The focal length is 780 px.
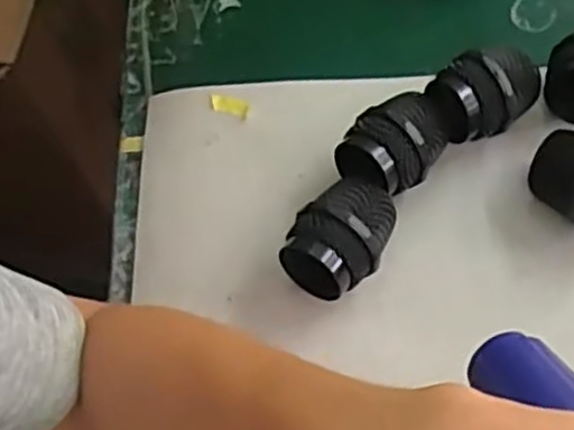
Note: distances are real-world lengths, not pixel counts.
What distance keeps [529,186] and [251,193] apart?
157 millimetres

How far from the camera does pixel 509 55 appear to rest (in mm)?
428

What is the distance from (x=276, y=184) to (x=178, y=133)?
7.1 cm

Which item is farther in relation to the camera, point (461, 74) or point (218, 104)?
point (218, 104)

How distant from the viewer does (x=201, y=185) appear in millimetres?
463

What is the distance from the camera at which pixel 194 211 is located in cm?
45.6

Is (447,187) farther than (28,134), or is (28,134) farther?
(28,134)

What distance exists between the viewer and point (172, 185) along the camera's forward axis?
465mm

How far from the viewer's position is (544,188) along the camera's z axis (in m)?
0.413

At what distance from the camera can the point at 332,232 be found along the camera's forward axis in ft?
1.288

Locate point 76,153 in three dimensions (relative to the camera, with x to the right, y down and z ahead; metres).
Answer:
(-0.261, -0.077, 1.013)

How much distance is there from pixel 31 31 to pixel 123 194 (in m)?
0.445

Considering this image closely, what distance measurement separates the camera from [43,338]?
1.043 ft

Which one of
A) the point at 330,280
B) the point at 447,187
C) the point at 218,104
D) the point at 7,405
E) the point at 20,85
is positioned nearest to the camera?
the point at 7,405

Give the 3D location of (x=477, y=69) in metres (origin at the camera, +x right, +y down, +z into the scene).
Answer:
(0.104, -0.079, 0.421)

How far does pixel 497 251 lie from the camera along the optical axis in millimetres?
418

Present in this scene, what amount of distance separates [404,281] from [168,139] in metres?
0.168

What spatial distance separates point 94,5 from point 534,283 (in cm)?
66.0

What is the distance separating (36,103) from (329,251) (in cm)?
65.1

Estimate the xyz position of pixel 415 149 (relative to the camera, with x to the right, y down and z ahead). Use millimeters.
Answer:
(69, -35, 413)

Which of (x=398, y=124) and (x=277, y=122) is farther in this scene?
(x=277, y=122)

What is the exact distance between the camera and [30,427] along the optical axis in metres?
0.321

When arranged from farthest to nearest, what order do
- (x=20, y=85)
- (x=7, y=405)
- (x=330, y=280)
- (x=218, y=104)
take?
(x=20, y=85), (x=218, y=104), (x=330, y=280), (x=7, y=405)
